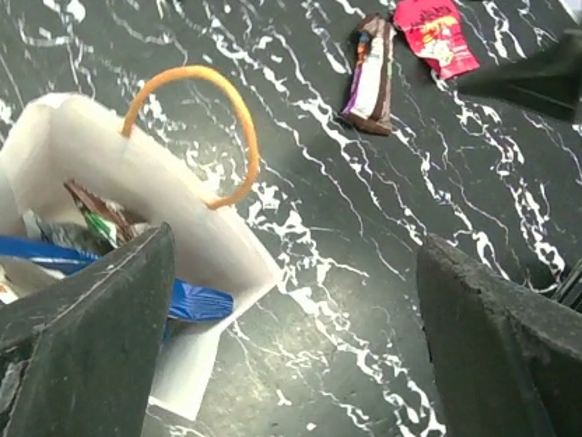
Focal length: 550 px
left or right the blue packet at column 72, row 254: left
claw tip to the bag at column 142, row 177 distance: 173 mm
the dark wrapper at column 97, row 212 sideways correction: 111 mm to the left
the dark wrapper at column 97, row 212 range from camera: 304 mm
end effector to the blue packet at column 72, row 254 axial: 66 mm
